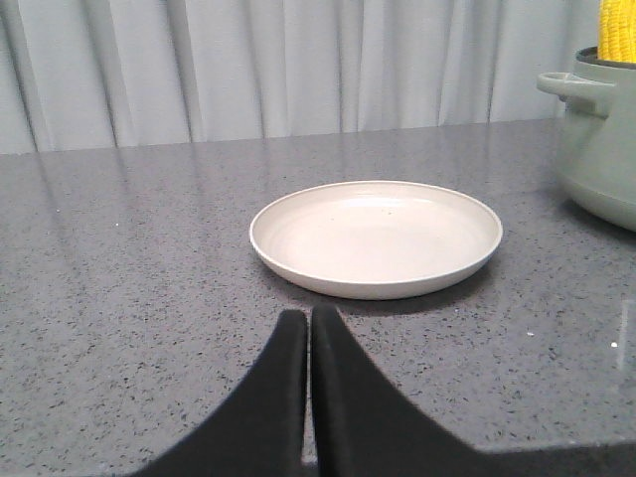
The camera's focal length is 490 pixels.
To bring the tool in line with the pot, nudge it right.
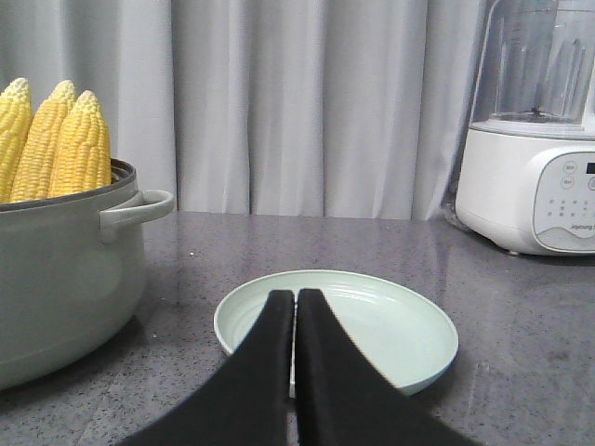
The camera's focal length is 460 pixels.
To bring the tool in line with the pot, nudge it left.
